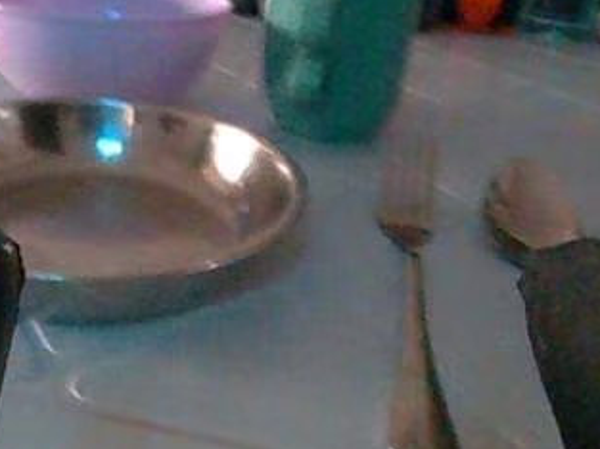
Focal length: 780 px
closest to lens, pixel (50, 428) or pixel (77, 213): Pixel (50, 428)
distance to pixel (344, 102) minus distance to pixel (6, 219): 107 mm
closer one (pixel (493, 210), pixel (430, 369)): Pixel (430, 369)
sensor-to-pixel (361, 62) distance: 390 mm
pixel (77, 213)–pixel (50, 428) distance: 126 mm
